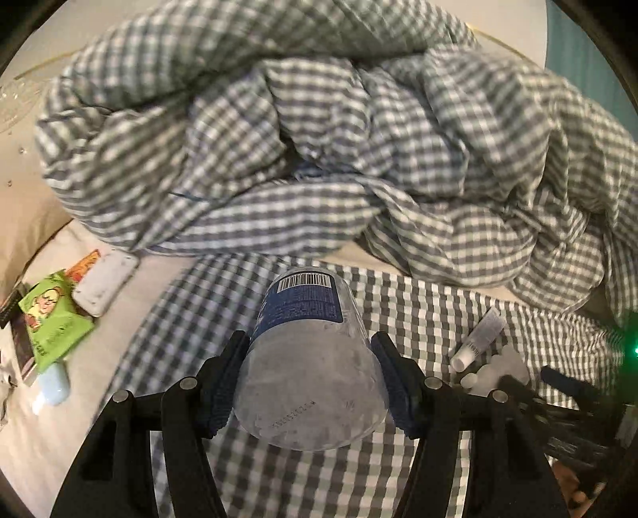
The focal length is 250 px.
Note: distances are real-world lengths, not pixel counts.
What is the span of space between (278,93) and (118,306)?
12.13 inches

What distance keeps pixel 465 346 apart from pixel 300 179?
0.260m

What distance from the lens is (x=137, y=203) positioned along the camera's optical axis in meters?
0.209

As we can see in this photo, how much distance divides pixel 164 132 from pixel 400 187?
0.267m

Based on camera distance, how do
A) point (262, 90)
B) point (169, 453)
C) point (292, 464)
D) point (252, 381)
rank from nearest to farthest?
point (169, 453)
point (252, 381)
point (292, 464)
point (262, 90)

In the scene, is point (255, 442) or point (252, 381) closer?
point (252, 381)

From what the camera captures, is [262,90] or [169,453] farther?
[262,90]

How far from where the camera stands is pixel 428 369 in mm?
210

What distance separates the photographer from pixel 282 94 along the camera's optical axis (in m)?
0.199

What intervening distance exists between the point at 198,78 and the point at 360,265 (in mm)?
281

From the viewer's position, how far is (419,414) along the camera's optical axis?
0.064 m

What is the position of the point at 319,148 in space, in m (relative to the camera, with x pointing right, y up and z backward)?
(0.011, 0.144, -0.259)

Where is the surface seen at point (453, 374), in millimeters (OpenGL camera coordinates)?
(147, -103, -205)

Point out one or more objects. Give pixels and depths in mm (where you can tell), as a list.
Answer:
- rumpled grey-and-white checked duvet (319, 132): 243 mm
- green snack packet (52, 318)
- dark blue barcoded label (302, 305)
- white flat pack (106, 279): 246 mm

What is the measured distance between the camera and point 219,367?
0.276ft

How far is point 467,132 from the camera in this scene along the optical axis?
0.175 m

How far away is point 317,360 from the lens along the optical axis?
3.31 inches

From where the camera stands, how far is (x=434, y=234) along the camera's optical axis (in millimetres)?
260
